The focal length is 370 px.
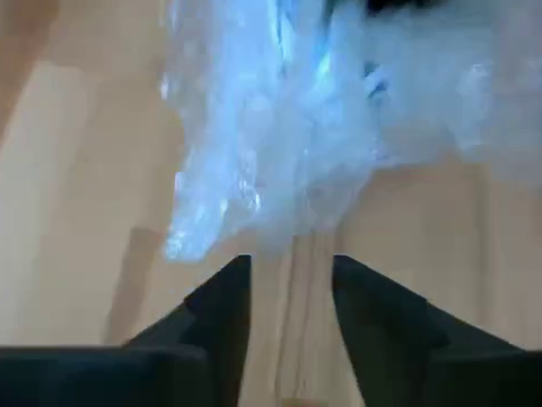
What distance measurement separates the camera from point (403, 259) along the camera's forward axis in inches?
9.10

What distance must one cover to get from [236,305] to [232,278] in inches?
0.43

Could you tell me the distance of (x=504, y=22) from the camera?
1.015 ft

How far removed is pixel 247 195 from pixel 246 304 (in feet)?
0.463

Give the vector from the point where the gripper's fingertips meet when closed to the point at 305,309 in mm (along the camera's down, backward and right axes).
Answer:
(41, -103, 13)

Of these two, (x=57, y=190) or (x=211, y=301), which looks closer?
(x=211, y=301)

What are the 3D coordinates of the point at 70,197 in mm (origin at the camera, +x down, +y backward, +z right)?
(-4, -213, -120)

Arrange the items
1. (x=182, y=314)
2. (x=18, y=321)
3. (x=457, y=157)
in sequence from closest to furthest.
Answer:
(x=182, y=314), (x=18, y=321), (x=457, y=157)

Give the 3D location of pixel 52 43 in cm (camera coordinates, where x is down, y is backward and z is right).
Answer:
(-11.0, -24.5, -15.0)

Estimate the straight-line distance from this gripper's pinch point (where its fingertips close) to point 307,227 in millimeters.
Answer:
120

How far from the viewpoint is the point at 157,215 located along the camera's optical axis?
0.713 feet

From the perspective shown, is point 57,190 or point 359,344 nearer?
point 359,344

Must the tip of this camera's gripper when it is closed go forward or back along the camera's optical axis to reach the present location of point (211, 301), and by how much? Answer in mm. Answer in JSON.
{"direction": "back", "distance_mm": 37}

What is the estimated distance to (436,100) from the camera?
0.273 m

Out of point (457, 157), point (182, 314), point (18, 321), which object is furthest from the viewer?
point (457, 157)

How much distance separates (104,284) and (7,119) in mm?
124

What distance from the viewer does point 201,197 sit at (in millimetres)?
224

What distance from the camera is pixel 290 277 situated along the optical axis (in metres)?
0.217

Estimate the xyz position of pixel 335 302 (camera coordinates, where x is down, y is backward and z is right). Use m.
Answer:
(0.028, -0.103, 0.018)

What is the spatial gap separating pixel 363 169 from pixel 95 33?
20.9 cm

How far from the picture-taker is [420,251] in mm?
234

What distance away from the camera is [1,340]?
0.605 ft

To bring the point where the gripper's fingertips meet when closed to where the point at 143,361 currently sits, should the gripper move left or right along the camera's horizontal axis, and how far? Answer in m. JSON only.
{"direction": "left", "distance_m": 0.019}

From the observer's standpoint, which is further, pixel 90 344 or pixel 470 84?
pixel 470 84

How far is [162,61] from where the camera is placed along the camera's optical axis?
0.830 feet

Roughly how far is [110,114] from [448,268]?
238 millimetres

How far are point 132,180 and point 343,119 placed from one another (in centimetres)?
14.4
